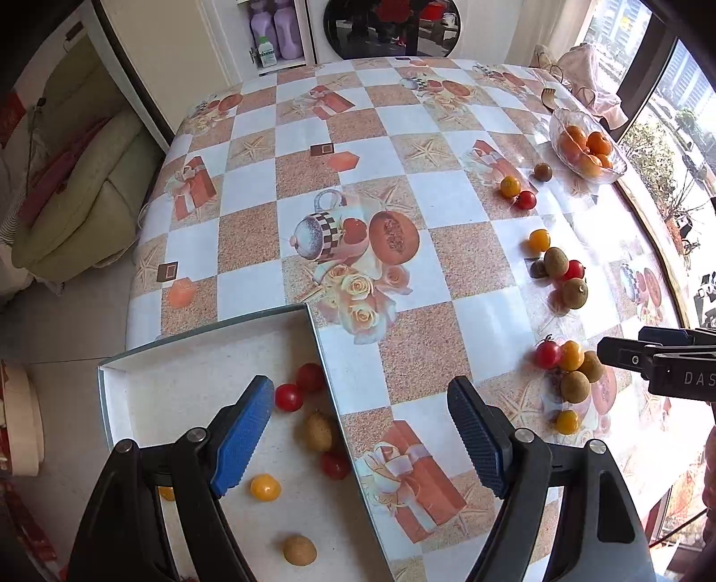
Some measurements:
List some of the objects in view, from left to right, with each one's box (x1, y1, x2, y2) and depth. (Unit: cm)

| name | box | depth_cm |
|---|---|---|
| white rectangular tray | [98, 305, 392, 582] | 18.4 |
| yellow cherry tomato | [251, 474, 281, 502] | 15.0 |
| red cherry tomato | [275, 384, 303, 412] | 17.1 |
| red cherry tomato | [296, 363, 326, 392] | 17.6 |
| red cherry tomato | [320, 452, 351, 480] | 15.3 |
| yellow cherry tomato | [500, 176, 521, 200] | 22.2 |
| red cherry tomato | [515, 190, 537, 210] | 21.9 |
| yellow cherry tomato | [528, 229, 551, 252] | 20.5 |
| red cherry tomato | [535, 335, 561, 370] | 17.2 |
| brown kiwi fruit | [543, 247, 569, 278] | 19.2 |
| yellow cherry tomato | [555, 410, 580, 435] | 15.7 |
| yellow cherry tomato | [559, 340, 584, 372] | 16.8 |
| brown kiwi fruit | [560, 371, 591, 404] | 16.1 |
| brown kiwi fruit | [562, 278, 588, 309] | 18.3 |
| red cherry tomato | [563, 260, 585, 280] | 19.3 |

